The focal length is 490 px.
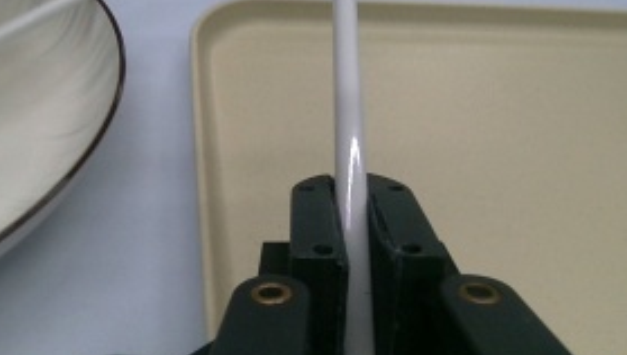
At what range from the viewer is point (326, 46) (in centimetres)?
22.8

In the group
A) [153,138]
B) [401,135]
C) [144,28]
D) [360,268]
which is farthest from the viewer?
[144,28]

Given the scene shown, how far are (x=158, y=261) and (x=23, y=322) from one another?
0.039m

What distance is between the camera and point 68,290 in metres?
0.134

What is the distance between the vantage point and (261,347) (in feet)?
0.195

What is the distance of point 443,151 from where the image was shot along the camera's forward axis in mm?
195

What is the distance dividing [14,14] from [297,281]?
17.3cm

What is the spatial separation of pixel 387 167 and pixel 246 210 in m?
0.057

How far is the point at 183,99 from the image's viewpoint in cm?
19.2

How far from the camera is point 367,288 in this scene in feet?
0.282

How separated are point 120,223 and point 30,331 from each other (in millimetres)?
39

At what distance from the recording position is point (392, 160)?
0.613 ft

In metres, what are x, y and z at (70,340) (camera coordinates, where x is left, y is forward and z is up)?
(0.065, 0.126, -0.043)

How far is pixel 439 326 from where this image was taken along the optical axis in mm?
72

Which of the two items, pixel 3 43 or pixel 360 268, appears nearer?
pixel 360 268

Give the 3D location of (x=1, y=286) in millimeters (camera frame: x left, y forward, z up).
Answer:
(87, 132, -30)

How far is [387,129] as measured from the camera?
19.8cm

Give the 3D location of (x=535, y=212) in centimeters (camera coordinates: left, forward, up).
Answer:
(-8.2, 18.2, -1.3)

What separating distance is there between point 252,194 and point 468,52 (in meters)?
0.142

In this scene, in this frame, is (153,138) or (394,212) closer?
(394,212)

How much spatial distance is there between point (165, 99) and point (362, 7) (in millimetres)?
108

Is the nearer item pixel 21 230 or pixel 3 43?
pixel 21 230

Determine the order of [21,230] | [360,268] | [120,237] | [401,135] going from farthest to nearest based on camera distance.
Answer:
1. [401,135]
2. [120,237]
3. [21,230]
4. [360,268]
